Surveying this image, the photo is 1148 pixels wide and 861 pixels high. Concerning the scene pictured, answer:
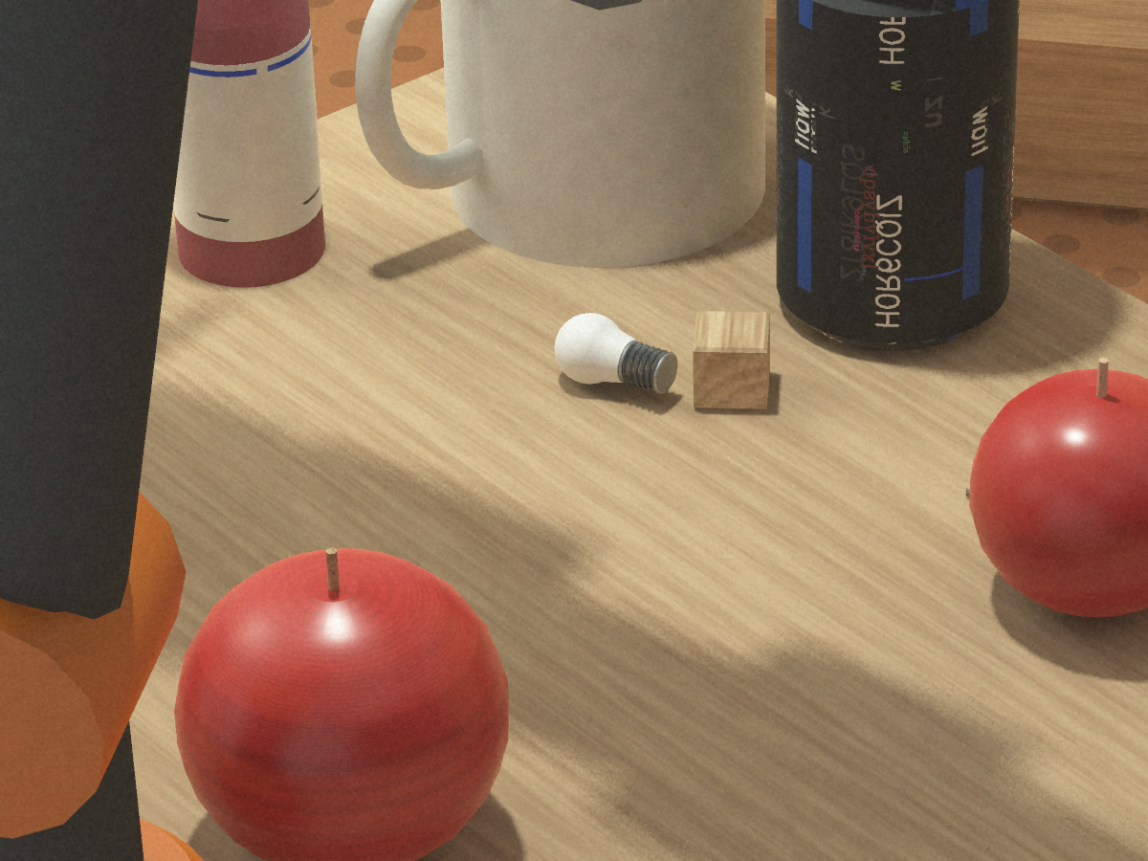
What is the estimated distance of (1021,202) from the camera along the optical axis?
2458 mm

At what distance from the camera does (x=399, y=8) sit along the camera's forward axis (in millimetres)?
1168

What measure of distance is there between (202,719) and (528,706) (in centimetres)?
10.9

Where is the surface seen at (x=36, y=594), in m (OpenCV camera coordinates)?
(-0.108, 0.033, 0.861)

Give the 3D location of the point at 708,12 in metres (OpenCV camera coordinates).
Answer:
(0.037, -0.115, 1.179)

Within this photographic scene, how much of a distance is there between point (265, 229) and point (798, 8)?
172mm

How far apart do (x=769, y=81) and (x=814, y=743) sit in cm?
143.7

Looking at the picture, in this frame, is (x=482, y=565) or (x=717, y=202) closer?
(x=482, y=565)

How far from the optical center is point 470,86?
1.20 m

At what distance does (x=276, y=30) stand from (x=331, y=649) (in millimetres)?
268

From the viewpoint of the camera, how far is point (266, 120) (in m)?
1.18

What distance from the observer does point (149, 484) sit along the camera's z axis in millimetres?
1129

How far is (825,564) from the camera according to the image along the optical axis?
1091 mm

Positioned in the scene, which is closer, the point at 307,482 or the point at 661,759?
the point at 661,759

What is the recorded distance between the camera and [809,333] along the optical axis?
3.876ft

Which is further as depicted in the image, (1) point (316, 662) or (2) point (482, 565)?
(2) point (482, 565)

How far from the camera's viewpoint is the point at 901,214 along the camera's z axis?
1142mm
